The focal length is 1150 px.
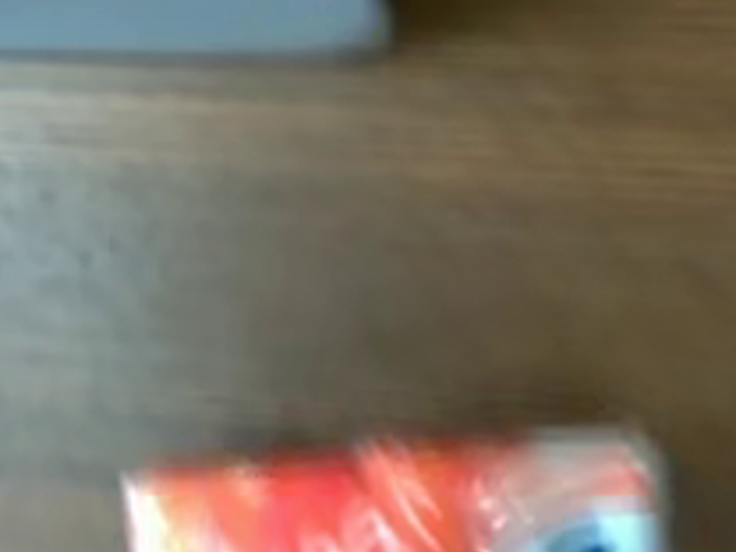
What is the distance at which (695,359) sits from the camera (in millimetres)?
174

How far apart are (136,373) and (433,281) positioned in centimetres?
5.2

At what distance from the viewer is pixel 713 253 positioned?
0.566 ft

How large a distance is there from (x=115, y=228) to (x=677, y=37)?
0.315ft

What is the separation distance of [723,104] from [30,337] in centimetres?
12.0

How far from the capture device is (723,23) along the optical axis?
0.559 ft

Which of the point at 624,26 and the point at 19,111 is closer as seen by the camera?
the point at 624,26

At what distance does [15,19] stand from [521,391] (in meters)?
0.10

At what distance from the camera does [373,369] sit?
185 millimetres

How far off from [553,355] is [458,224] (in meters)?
0.03

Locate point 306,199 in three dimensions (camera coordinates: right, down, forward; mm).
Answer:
(-10, -12, 186)

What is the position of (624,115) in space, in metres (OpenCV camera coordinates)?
(0.040, -0.025, 0.174)

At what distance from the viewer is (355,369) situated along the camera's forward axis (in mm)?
185

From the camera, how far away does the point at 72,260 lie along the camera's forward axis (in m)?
0.20

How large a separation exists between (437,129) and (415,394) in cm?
4.2

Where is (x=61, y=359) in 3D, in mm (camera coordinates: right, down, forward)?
(-51, 14, 196)

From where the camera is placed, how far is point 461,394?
18.2 centimetres

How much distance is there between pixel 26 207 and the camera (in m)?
0.20

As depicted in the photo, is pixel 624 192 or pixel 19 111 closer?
pixel 624 192

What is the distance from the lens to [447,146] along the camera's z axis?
0.18 meters
